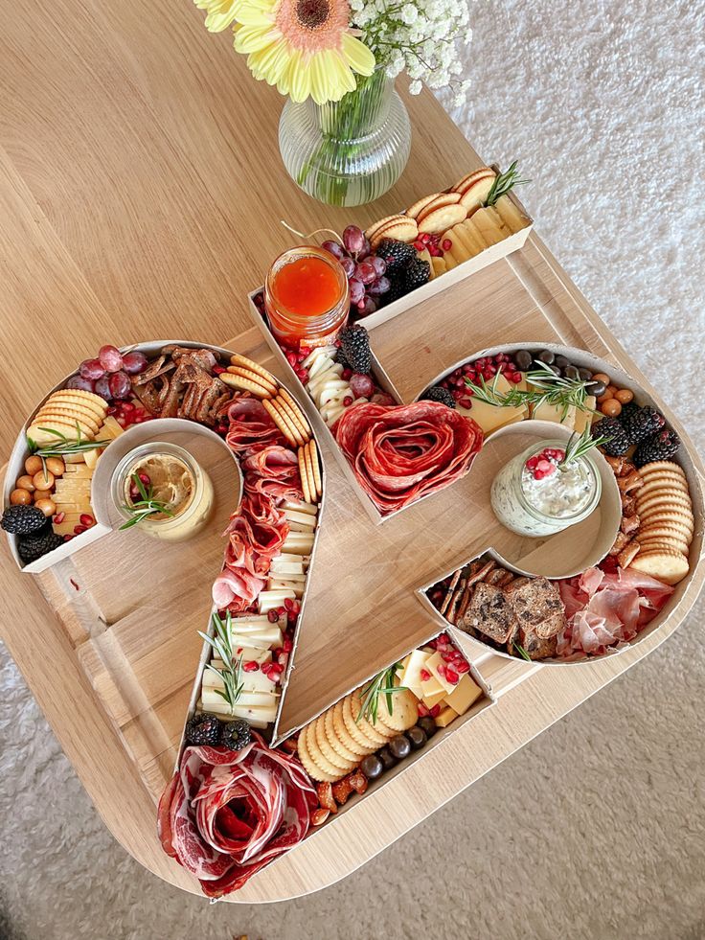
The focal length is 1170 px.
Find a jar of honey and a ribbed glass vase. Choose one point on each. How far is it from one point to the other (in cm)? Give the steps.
Jar of honey: pixel (307, 297), depth ≈ 77.6 cm
Ribbed glass vase: pixel (347, 143), depth ≈ 82.9 cm
Offset in the image plane ≈ 12.0 cm
Depth offset = 82.9 - 77.6 = 5.3 cm
Total distance = sqrt(offset in the image plane^2 + depth offset^2) = sqrt(12.0^2 + 5.3^2) = 13.1 cm
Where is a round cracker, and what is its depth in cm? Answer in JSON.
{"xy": [662, 565], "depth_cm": 77.4}
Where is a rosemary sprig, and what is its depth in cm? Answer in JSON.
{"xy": [537, 393], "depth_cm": 80.4}
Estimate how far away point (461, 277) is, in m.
0.833
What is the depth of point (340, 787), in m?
0.762
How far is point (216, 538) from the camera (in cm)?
80.1
